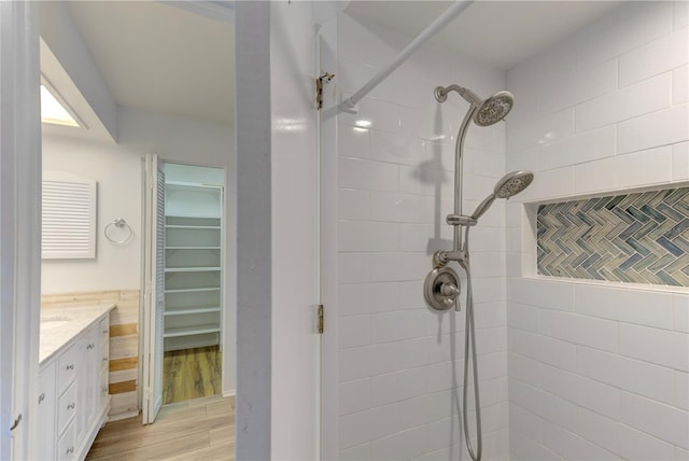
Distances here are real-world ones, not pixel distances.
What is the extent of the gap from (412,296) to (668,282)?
0.85m

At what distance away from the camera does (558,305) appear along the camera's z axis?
48.2 inches

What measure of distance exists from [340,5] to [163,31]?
1.07 meters

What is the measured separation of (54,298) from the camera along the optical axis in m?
2.13

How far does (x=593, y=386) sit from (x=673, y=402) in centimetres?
22

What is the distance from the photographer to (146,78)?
6.37ft

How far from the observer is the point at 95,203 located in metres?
2.26

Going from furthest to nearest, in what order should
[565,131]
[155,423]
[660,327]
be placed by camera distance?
[155,423] > [565,131] > [660,327]

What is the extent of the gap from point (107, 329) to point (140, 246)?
649 mm

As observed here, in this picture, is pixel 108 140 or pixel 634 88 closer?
pixel 634 88

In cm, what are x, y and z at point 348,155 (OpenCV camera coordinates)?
(1, -27, 106)

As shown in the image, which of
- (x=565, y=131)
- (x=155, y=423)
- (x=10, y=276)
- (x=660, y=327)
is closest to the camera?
(x=10, y=276)

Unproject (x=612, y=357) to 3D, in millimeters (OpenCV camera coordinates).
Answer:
(982, 464, 1066)

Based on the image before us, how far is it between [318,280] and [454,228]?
60cm

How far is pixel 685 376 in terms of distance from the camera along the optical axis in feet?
2.95

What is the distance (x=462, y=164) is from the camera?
4.12ft

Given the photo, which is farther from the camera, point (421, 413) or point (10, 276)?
point (421, 413)

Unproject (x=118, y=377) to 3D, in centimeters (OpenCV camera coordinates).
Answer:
(-174, 113, 224)

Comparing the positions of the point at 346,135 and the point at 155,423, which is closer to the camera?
the point at 346,135

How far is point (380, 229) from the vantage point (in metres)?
1.12

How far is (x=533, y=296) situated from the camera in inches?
51.4

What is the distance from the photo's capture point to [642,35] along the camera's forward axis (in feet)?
3.31

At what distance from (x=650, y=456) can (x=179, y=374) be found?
3.42 meters
